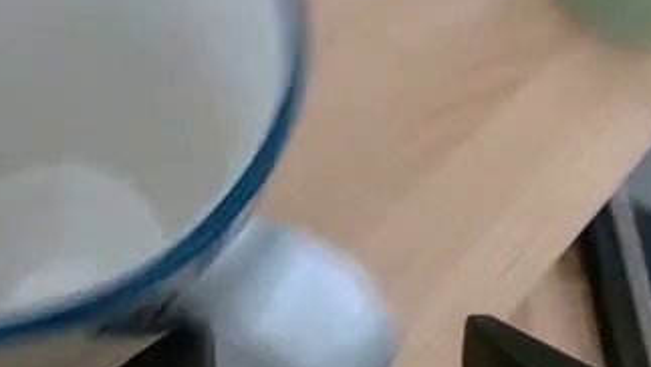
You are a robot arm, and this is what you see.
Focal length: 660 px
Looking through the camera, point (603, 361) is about 14.5 inches away.
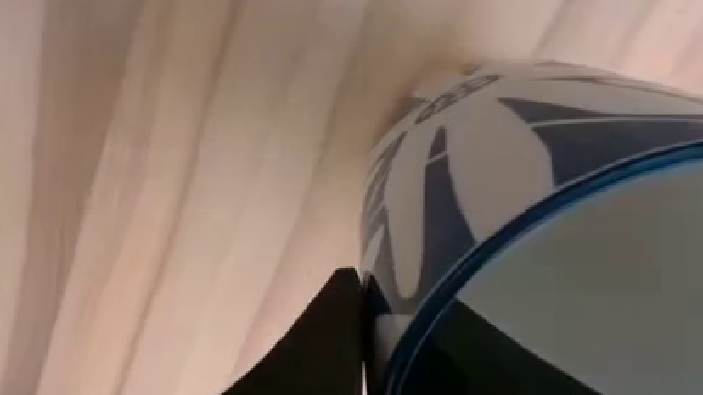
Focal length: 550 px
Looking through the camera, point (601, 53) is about 7.5 inches away.
